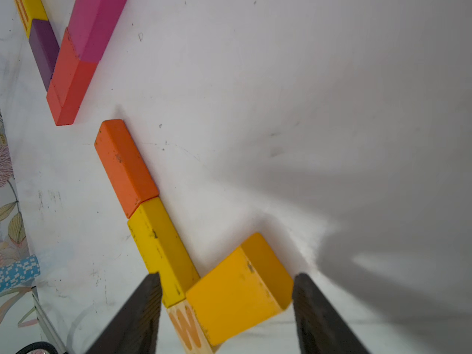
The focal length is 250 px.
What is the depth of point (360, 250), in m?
0.090
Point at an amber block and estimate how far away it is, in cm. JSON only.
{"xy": [236, 294], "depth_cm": 11.3}
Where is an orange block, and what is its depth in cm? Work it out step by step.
Location: (126, 166)
Edges: (103, 122), (142, 203)
Size in pixels = √((142 - 103)² + (203 - 122)²) = 90 px
True size ≈ 5.8 cm
Distance = focal length · true size / size in pixels = 250 · 5.8 / 90 = 16.1 cm
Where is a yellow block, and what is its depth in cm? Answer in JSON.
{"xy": [162, 247], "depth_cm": 14.8}
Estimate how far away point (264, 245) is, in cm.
11.3
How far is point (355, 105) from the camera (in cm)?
8.3
